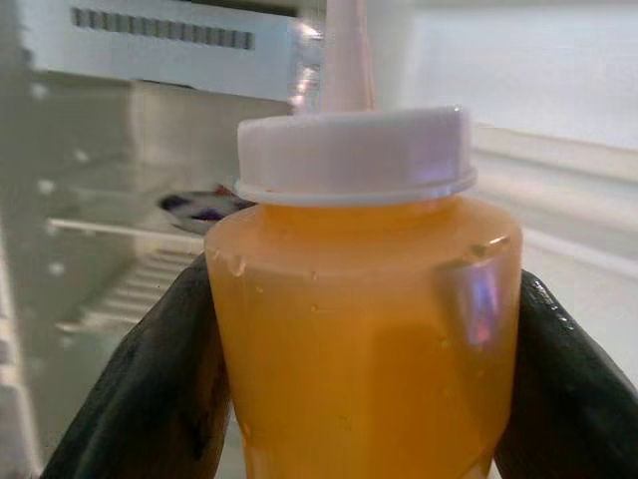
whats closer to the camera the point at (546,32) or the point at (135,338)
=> the point at (135,338)
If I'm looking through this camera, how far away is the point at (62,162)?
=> 21.0 in
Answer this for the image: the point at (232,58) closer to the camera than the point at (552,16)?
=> no
